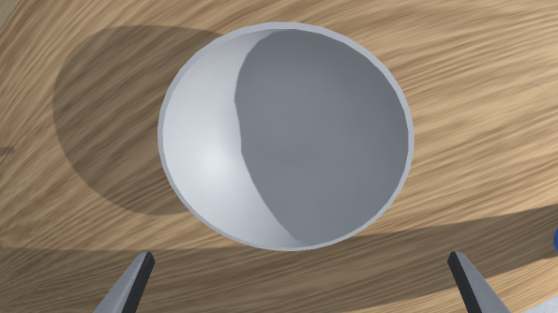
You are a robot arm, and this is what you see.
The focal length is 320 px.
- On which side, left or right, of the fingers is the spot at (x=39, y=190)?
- Left.
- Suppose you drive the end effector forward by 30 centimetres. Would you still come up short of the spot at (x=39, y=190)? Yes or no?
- No.
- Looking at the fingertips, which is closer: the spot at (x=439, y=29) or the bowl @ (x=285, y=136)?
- The bowl @ (x=285, y=136).
